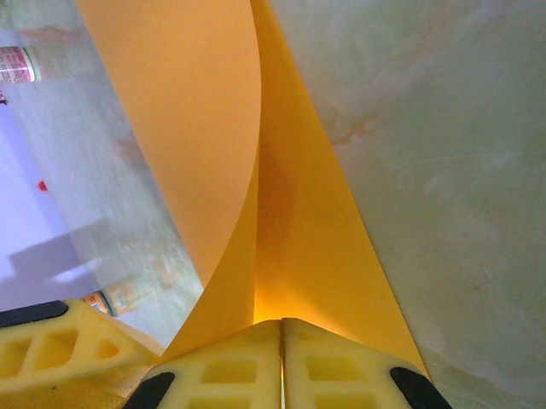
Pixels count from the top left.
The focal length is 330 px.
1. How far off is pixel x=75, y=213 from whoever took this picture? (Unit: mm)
413mm from the camera.
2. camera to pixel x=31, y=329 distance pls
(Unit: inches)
The depth is 3.5in.
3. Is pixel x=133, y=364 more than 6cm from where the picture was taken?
Yes.
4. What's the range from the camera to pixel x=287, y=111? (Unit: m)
Looks like 0.080m.
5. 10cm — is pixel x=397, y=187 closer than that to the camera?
Yes.
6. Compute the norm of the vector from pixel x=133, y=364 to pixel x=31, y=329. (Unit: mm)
35mm or so.
